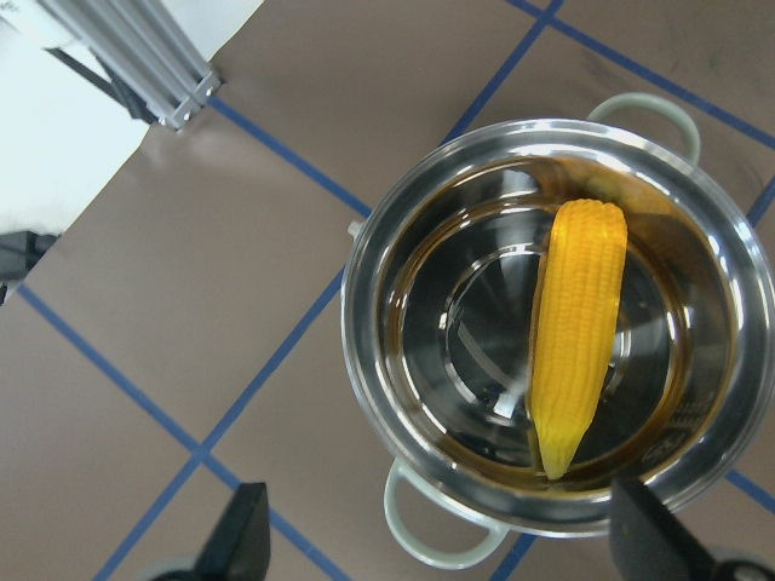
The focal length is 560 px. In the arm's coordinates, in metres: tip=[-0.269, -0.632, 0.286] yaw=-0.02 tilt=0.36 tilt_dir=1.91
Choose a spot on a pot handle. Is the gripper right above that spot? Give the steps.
Pot handle: at (434, 557)
Going straight down, the gripper lands at: (450, 459)
Error right in the image ≈ -0.011 m
Error up in the image ≈ -0.052 m
Image right, in the arm's axes = (cos(yaw), sin(yaw)) = (cos(-0.02), sin(-0.02)) = (1.000, -0.020)
Image up, in the arm's axes = (-sin(yaw), cos(yaw)) = (0.020, 1.000)
Move = error right * image right + error up * image up = -0.011 * (1.000, -0.020) + (-0.052) * (0.020, 1.000) = (-0.012, -0.052) m
New position = tip + move = (-0.269, -0.632) + (-0.012, -0.052) = (-0.281, -0.684) m
Distance to move = sqrt((-0.012)^2 + (-0.052)^2) = 0.053 m
Lined up (within 0.02 m)? 0.053 >= 0.02, so no
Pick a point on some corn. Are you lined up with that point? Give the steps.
Corn: at (579, 287)
Going straight down, the gripper lands at: (450, 459)
Error right in the image ≈ 0.083 m
Error up in the image ≈ 0.103 m
Image right, in the arm's axes = (cos(yaw), sin(yaw)) = (cos(-0.02), sin(-0.02)) = (1.000, -0.020)
Image up, in the arm's axes = (-sin(yaw), cos(yaw)) = (0.020, 1.000)
Move = error right * image right + error up * image up = 0.083 * (1.000, -0.020) + 0.103 * (0.020, 1.000) = (0.085, 0.101) m
New position = tip + move = (-0.269, -0.632) + (0.085, 0.101) = (-0.184, -0.531) m
Distance to move = sqrt(0.085^2 + 0.101^2) = 0.132 m
Lined up (within 0.02 m)? 0.132 >= 0.02, so no
